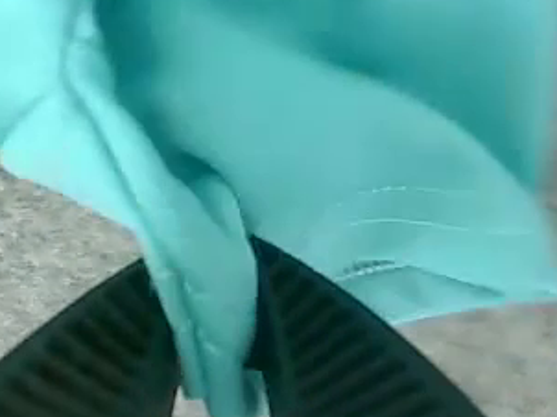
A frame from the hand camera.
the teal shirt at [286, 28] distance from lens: 13.7 centimeters
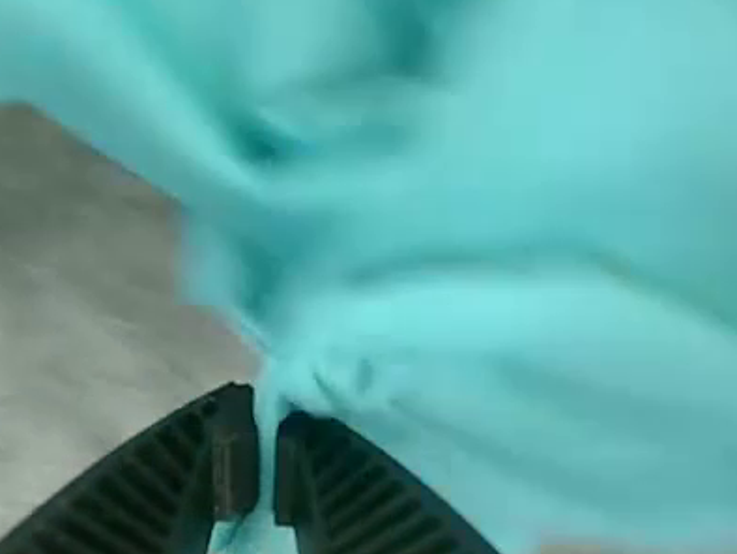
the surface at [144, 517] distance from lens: 10.0 centimeters
